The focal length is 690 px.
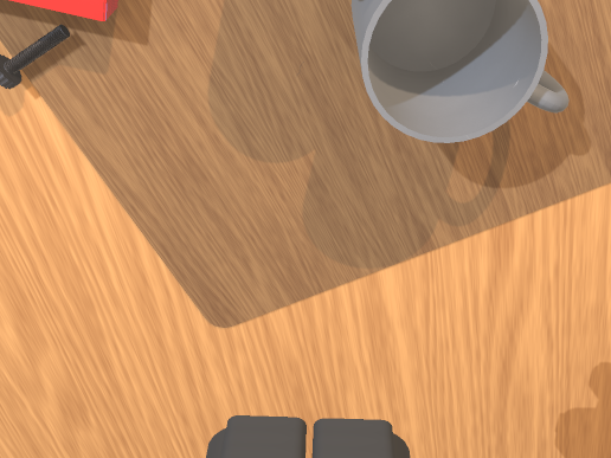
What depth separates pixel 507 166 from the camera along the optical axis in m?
0.450

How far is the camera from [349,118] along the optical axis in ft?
1.423

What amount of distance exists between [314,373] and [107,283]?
0.177 m

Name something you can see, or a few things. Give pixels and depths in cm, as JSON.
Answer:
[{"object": "bolt", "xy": [13, 66], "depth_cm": 40.5}, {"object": "mug", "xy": [451, 47], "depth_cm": 40.5}]

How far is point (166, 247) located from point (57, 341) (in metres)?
0.130

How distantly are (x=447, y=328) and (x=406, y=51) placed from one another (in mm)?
224

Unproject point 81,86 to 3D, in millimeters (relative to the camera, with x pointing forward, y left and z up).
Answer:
(425, 136, 86)

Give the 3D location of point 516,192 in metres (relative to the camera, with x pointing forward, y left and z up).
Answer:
(0.460, -0.143, 0.025)

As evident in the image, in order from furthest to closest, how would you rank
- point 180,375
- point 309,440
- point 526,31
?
point 309,440 > point 180,375 > point 526,31

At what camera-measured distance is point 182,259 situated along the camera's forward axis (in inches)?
19.40

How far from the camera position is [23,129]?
0.442 m

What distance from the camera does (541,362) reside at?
1.793 feet

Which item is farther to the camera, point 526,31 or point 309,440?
point 309,440

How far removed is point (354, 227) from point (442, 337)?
0.126m

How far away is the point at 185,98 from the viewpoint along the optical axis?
428mm

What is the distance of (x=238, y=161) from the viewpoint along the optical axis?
45.1 cm

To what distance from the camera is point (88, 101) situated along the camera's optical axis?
1.410 ft

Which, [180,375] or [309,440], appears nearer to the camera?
[180,375]
